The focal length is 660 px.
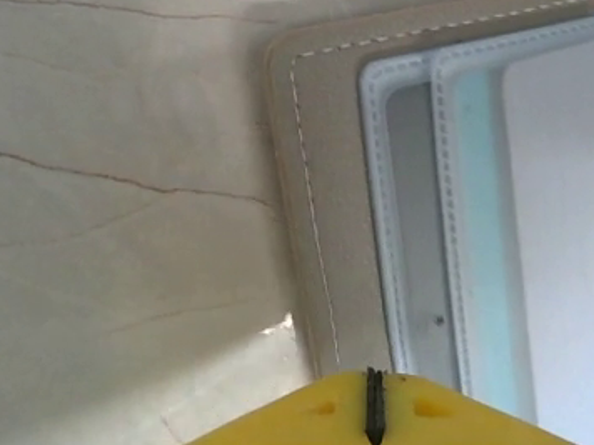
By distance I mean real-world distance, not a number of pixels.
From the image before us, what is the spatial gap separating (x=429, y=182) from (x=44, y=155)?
0.058 meters

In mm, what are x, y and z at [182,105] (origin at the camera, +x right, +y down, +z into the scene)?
(-16, -17, 93)

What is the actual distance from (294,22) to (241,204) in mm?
28

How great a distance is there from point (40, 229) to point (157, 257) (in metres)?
0.016

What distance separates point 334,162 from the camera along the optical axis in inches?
4.08

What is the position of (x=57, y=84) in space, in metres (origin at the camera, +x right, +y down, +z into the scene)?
(-0.031, -0.018, 0.087)

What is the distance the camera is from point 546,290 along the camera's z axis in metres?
0.117

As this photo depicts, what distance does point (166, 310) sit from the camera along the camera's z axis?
10.2cm

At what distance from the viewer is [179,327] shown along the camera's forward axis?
10.4 cm

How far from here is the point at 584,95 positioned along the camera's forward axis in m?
0.109

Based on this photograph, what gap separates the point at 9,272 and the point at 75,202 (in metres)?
0.013

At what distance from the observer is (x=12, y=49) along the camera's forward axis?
8.4 cm

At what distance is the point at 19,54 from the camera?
0.277ft

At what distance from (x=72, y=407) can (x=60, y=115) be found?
0.142ft

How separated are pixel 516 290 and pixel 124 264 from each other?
0.067m

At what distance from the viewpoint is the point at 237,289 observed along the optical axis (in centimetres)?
10.5

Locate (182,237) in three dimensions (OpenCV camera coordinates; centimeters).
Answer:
(-1.7, 0.2, 10.0)

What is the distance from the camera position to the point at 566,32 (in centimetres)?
10.6

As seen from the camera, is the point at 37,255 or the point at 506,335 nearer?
the point at 37,255

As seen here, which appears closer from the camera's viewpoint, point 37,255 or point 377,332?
point 37,255
